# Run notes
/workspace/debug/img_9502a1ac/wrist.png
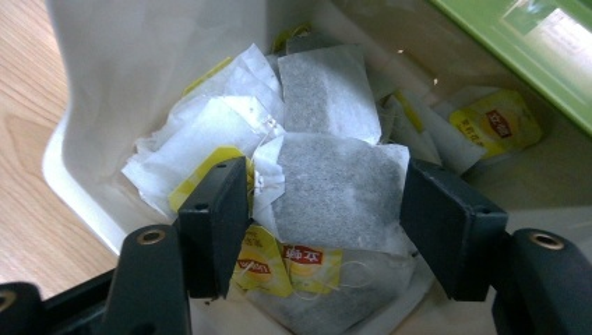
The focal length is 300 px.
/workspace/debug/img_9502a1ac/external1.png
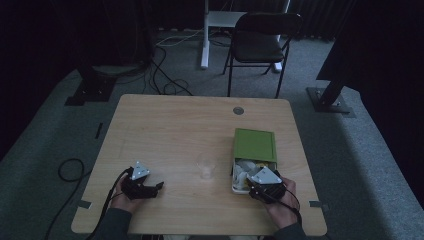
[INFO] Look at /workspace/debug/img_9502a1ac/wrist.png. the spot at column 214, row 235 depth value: 6.6 cm
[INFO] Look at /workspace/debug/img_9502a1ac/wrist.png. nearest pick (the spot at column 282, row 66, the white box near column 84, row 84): the white box near column 84, row 84
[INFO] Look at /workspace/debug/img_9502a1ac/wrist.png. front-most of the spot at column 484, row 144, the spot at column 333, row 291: the spot at column 333, row 291
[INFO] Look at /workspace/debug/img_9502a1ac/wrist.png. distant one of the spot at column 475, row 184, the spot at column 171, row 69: the spot at column 475, row 184
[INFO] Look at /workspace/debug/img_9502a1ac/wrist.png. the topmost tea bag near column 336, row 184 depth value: 10.4 cm
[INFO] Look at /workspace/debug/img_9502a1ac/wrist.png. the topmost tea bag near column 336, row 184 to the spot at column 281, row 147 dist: 2.3 cm
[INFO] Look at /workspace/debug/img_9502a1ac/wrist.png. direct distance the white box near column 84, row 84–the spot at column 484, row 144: 16.4 cm
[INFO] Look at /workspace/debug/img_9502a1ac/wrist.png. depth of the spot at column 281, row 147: 10.9 cm
